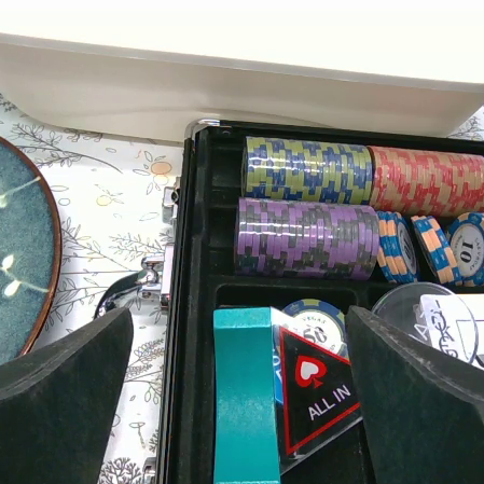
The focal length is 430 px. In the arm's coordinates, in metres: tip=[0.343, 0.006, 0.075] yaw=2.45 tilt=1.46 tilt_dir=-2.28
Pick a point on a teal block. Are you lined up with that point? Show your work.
Teal block: pixel (247, 414)
Spot straight below the gripper: (230, 352)
Error right in the image ~ 0.008 m
Error up in the image ~ -0.022 m
Image right, in the arm's axes = (cos(yaw), sin(yaw)) = (cos(2.45), sin(2.45)) = (-0.770, 0.638)
Image up, in the arm's axes = (-sin(yaw), cos(yaw)) = (-0.638, -0.770)
Move = error right * image right + error up * image up = 0.008 * (-0.770, 0.638) + (-0.022) * (-0.638, -0.770) = (0.008, 0.022) m
Goal = tip + move = (0.343, 0.006) + (0.008, 0.022) = (0.351, 0.028) m
Length of the move = sqrt(0.008**2 + 0.022**2) = 0.023 m
Lined up (within 0.02 m)? 0.023 >= 0.02, so no
